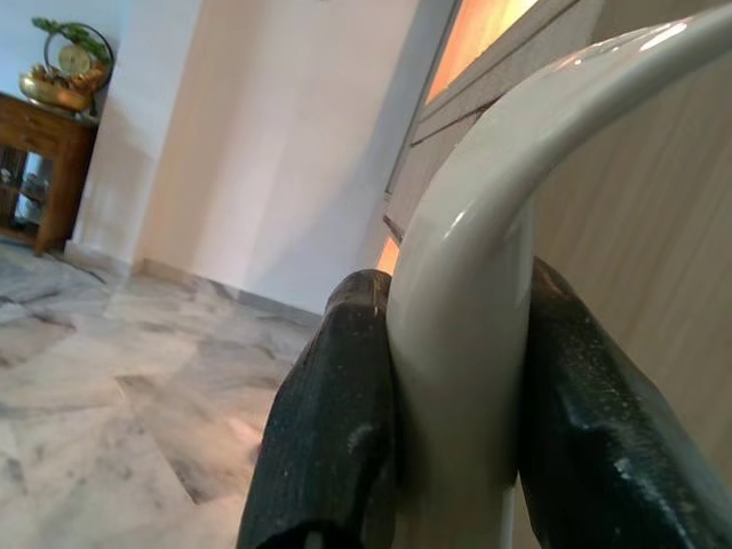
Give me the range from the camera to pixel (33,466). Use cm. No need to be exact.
About 104 cm.
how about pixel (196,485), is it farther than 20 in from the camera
Yes.
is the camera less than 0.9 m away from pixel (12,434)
No.
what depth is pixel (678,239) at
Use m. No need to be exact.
About 0.62 m.
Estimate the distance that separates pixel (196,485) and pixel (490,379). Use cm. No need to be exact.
About 129 cm.
